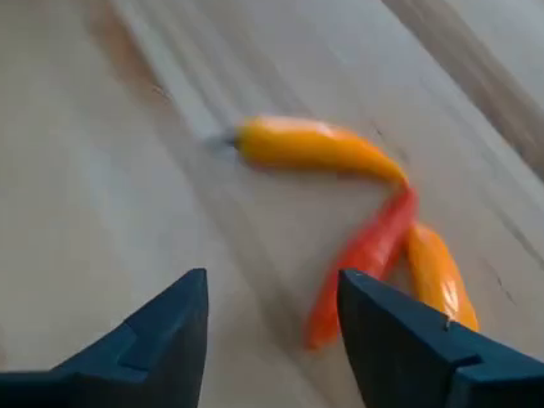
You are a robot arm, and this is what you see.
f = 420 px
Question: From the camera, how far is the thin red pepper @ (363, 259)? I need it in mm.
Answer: 126mm

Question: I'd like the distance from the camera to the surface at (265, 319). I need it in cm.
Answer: 13.0cm

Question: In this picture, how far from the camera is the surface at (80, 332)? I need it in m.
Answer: 0.132m

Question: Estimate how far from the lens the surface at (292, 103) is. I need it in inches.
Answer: 6.0in

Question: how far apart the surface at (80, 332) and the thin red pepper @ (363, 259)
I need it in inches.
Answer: 3.7in

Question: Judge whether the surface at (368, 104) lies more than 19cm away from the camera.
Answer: no

